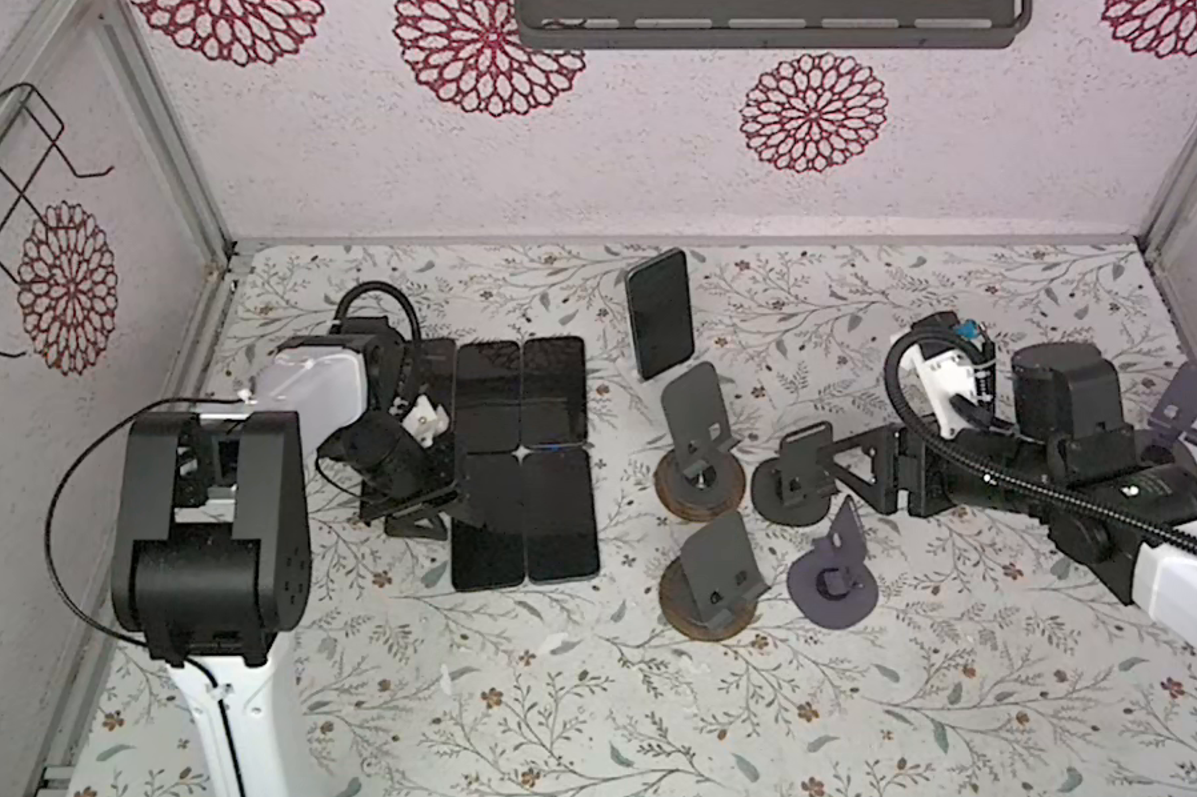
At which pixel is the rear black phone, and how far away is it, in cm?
(659, 295), 100.5 cm
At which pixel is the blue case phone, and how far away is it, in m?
(552, 384), 1.101 m
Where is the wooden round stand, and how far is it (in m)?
(712, 588), 0.875 m
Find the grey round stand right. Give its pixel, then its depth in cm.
(1191, 407), 98.2 cm
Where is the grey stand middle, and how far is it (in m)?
(796, 488), 0.963 m
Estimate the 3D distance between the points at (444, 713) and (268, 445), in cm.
41.0
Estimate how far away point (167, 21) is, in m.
1.040
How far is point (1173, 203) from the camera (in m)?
1.216
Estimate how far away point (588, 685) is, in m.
0.888
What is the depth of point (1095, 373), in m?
0.629
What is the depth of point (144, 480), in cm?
55.9
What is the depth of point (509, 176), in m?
1.212
